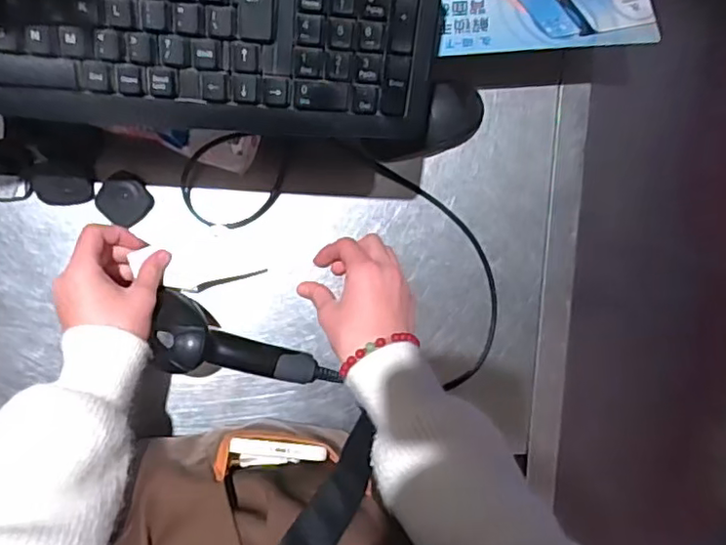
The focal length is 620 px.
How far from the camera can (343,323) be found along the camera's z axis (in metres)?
0.493

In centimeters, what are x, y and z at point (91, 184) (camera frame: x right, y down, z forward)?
(-23.9, -7.8, 54.0)

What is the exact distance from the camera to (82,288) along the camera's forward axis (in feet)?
1.546

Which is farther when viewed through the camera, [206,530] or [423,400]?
[423,400]

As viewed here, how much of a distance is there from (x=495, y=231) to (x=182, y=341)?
11.99 inches

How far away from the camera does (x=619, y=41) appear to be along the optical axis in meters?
0.510

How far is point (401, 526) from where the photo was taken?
1.442 ft

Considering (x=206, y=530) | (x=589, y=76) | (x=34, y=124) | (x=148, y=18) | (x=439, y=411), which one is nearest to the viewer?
(x=148, y=18)

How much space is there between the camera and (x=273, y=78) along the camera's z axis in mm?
380

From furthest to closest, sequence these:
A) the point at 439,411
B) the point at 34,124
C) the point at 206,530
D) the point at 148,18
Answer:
the point at 34,124, the point at 439,411, the point at 206,530, the point at 148,18

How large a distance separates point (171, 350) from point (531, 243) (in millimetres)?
347

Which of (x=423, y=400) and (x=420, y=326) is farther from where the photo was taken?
(x=420, y=326)

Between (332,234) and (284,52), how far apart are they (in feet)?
0.754

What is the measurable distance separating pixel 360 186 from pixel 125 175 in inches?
8.23

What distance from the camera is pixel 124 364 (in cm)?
46.0

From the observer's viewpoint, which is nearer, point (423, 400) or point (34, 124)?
point (423, 400)

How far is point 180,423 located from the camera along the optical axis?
0.570 m

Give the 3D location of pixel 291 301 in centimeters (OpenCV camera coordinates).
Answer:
(-6.8, 2.7, 58.3)

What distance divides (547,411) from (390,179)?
0.283 meters

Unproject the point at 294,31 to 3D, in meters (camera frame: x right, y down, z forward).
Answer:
(-0.041, -0.144, 0.369)

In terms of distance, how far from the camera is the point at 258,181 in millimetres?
554

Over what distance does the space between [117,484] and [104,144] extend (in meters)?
0.294

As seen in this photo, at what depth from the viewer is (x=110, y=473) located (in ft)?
1.446
